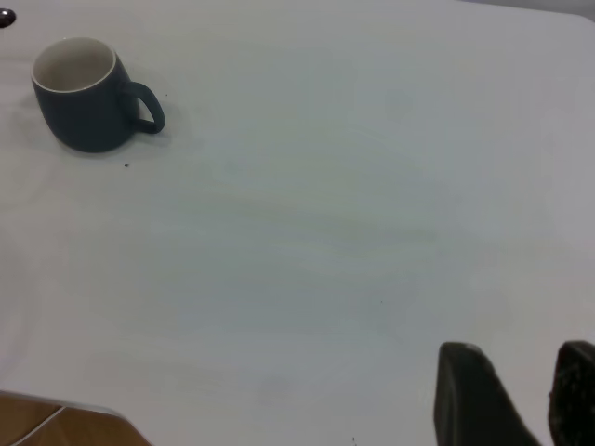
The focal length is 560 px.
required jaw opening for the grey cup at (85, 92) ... 87 millimetres
